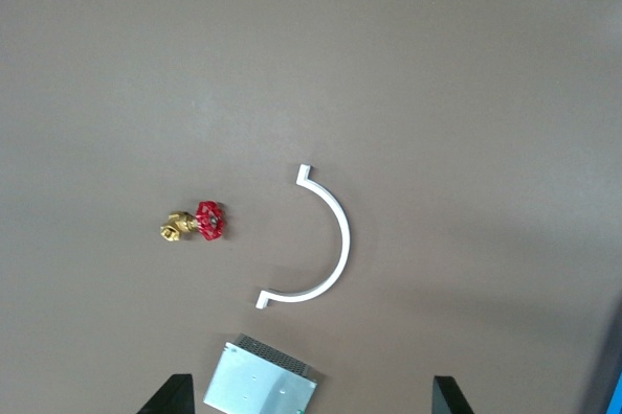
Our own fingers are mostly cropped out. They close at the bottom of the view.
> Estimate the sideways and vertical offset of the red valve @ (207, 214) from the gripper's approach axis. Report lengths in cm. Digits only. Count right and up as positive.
[-15.3, 7.0]
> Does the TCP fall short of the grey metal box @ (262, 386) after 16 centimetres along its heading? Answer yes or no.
yes
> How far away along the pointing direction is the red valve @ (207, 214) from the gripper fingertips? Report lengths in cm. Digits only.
34.7
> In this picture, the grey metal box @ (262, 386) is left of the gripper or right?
left
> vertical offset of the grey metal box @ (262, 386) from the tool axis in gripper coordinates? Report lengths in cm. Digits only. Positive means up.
-15.9
